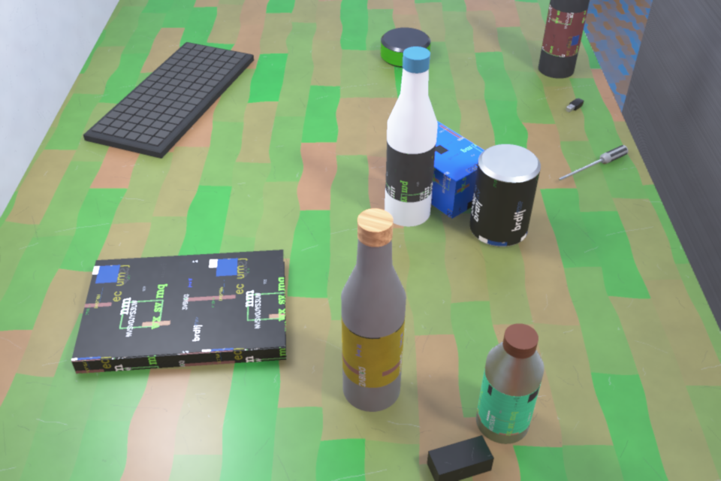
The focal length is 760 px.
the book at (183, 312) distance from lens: 83.8 cm
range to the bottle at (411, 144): 89.2 cm
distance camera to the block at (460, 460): 70.2 cm
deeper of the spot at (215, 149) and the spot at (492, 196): the spot at (215, 149)
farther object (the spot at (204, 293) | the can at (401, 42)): the can at (401, 42)
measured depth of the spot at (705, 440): 74.4 cm
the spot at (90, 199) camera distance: 101.6 cm
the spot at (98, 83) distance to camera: 123.6 cm
